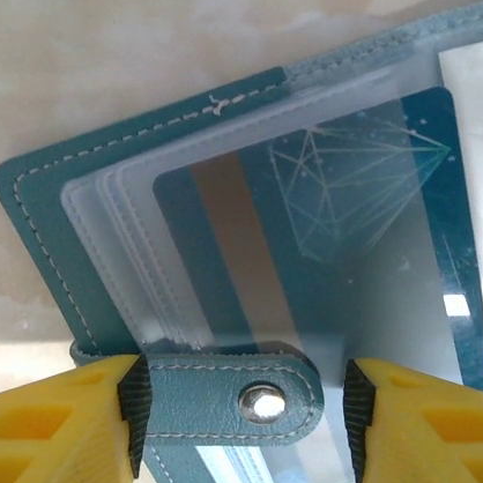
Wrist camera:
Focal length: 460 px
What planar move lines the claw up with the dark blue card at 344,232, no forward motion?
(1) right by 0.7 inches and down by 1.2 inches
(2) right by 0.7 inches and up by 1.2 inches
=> 2
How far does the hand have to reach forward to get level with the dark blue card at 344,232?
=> 0.2 inches
